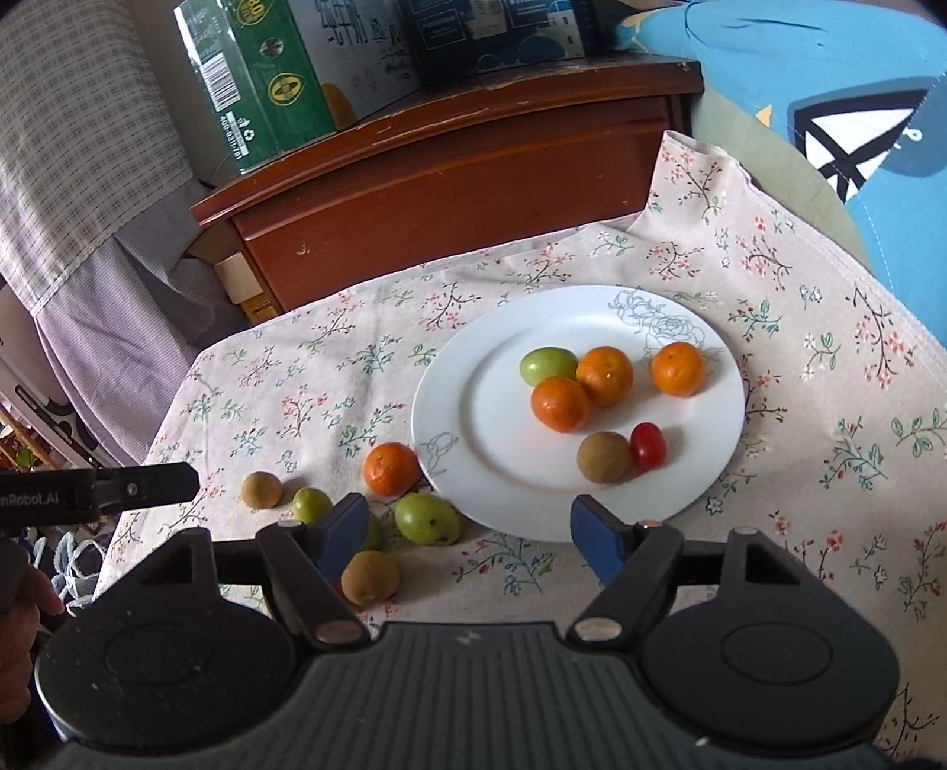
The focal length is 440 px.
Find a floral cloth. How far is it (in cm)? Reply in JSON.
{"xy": [836, 469], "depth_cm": 17.7}
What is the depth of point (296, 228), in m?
0.39
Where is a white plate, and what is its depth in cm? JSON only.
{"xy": [488, 455], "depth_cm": 25.4}
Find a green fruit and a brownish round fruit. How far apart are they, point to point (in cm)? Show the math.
Green fruit: pixel (425, 519), depth ≈ 21.6 cm
Brownish round fruit: pixel (603, 458), depth ≈ 20.8 cm
Offset across the image ≈ 9.3 cm
Depth offset = 21.6 - 20.8 = 0.8 cm
Distance = √(offset across the image² + depth offset²) = √(9.3² + 0.8²) = 9.3 cm
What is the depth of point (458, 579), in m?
0.21
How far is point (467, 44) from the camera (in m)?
0.44
